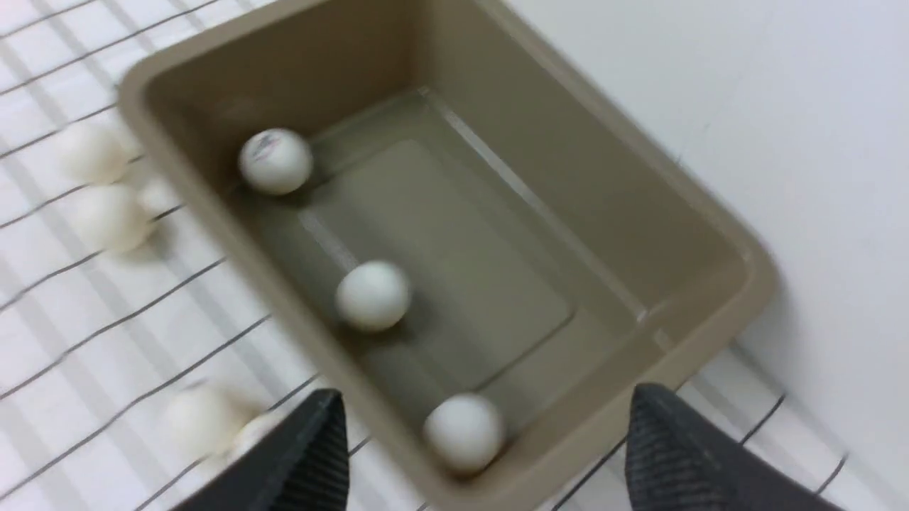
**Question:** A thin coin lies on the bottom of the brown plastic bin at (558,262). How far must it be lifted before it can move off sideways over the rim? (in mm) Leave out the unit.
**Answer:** 89

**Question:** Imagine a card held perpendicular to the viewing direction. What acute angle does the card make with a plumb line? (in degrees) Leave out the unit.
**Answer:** 62

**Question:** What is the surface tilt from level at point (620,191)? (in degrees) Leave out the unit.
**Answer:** 80

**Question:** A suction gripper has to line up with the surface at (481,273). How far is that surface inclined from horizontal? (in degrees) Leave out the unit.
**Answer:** 0

